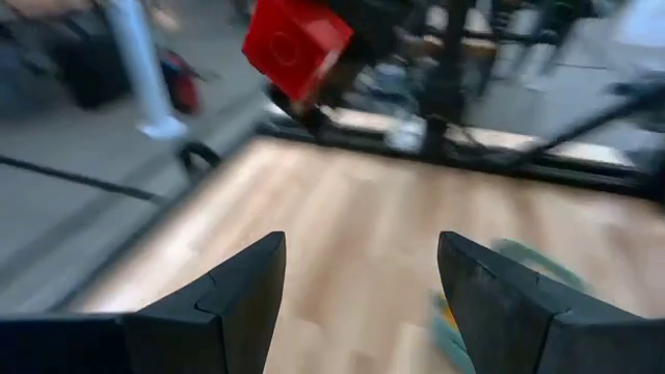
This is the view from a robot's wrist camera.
[request] Work out which of the surface at (132, 43) and the surface at (532, 295) is closer to the camera.
A. the surface at (532, 295) B. the surface at (132, 43)
[reply] A.
[request] From the surface at (487, 287), how far is the surface at (132, 43)?
A. 106 inches B. 70 inches
[reply] A.
[request] How far is it from the surface at (133, 208) over to the surface at (37, 203)?
A. 22 inches B. 49 inches
[reply] A.
[request] is the camera less than 200 inches away from the surface at (37, 203)
A. No B. Yes
[reply] B.
[request] what's the gap in depth from the surface at (560, 229) to the surface at (133, 208)
A. 13 inches B. 53 inches C. 26 inches D. 6 inches
[reply] B.
[request] Distance, the surface at (532, 295) to the surface at (602, 129)?
A. 24 inches B. 40 inches
[reply] A.
[request] Find the depth of the surface at (487, 287).
A. 9 inches B. 14 inches C. 5 inches D. 3 inches
[reply] D.
